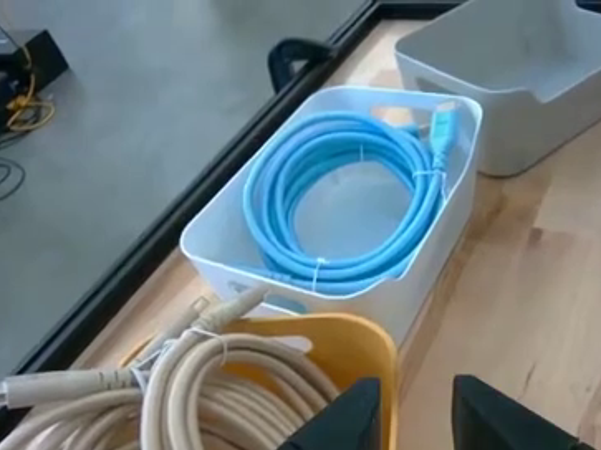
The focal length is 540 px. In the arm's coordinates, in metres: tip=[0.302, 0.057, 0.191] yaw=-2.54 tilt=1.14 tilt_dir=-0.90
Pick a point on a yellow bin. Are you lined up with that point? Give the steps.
Yellow bin: at (353, 349)
Where the gripper would land if it went straight down: below the picture
Gap right in the picture ≈ -0.031 m
Gap up in the picture ≈ 0.114 m
Picture right, in the arm's axes = (cos(yaw), sin(yaw)) = (cos(-2.54), sin(-2.54)) = (-0.824, -0.566)
Picture up, in the arm's axes = (-sin(yaw), cos(yaw)) = (0.566, -0.824)
Move = gap right · picture right + gap up · picture up = -0.031 · (-0.824, -0.566) + 0.114 · (0.566, -0.824) = (0.090, -0.076) m
Target = tip + move = (0.302, 0.057) + (0.090, -0.076) = (0.392, -0.019) m
Distance to move = √(0.090² + (-0.076)²) = 0.118 m
Lined up (within 0.02 m)? 0.118 ≥ 0.02, so no
